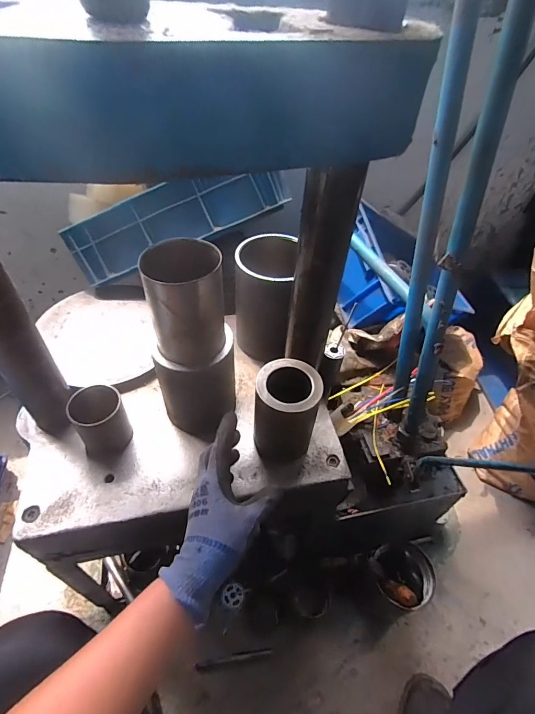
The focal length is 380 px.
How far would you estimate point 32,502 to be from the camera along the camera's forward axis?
514mm

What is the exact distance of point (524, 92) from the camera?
98.9cm

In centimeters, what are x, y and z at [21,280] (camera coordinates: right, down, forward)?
(-66.9, -20.7, 103.3)

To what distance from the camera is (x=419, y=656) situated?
2.552 feet

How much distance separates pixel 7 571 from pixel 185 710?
48.0 centimetres

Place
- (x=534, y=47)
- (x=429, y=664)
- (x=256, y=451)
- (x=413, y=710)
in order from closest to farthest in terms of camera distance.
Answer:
(x=256, y=451) → (x=413, y=710) → (x=429, y=664) → (x=534, y=47)

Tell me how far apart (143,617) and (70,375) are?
1.344 ft

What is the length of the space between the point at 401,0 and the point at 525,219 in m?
1.259

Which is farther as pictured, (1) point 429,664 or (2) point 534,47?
(2) point 534,47

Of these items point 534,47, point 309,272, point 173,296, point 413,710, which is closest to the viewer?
point 173,296

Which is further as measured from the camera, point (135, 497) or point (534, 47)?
point (534, 47)

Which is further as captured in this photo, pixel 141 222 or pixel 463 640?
pixel 463 640

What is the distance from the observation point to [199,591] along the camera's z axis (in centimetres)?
36.7

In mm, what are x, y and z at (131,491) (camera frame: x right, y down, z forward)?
(-189, 188, 530)

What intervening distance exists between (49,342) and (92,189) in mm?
358

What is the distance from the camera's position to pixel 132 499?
52.1cm

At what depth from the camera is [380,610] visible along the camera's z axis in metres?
0.820

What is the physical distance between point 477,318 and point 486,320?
3.6cm

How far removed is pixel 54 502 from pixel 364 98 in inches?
23.38

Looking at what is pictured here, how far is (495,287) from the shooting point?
1.221 m

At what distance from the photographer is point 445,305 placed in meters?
0.509

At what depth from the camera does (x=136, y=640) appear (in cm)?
33.7

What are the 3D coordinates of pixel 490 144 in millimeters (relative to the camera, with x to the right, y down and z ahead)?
(239, -229, 407)
